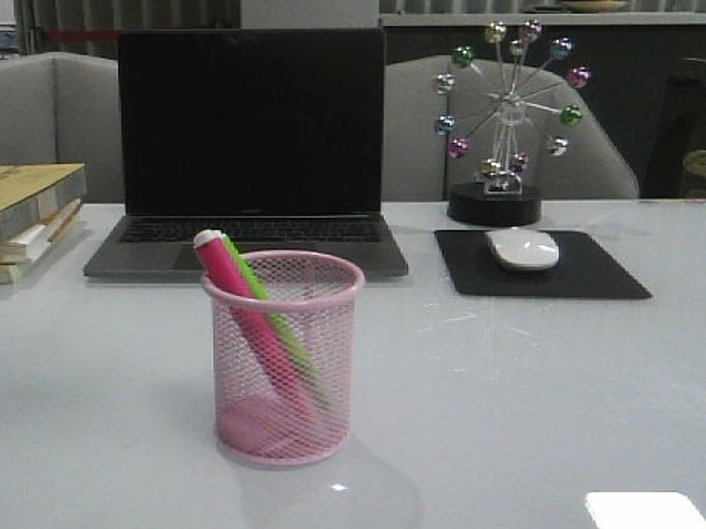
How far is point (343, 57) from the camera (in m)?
0.846
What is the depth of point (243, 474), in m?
0.419
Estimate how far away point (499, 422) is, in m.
0.468
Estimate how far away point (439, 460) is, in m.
0.429
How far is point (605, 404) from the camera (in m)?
0.489
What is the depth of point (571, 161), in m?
1.047
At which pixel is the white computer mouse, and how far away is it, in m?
(522, 249), 0.705 m
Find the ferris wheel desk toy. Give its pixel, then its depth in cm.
(498, 195), 87.8 cm
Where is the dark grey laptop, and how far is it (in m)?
(275, 138), 0.866 m
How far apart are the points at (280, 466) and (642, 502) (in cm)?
19.0
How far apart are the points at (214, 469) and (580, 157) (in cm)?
83.7
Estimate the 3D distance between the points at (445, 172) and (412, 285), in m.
0.505
